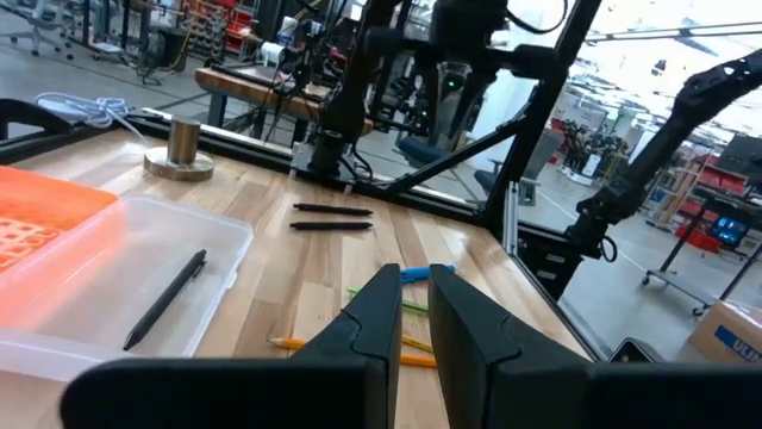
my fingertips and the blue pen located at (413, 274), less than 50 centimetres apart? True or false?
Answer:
true
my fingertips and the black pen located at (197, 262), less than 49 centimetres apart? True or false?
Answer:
true
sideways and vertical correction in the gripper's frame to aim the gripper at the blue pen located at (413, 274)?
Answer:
right by 2.8 centimetres, down by 18.9 centimetres
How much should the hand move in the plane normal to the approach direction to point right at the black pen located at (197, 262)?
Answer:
left by 19.5 centimetres, down by 11.5 centimetres
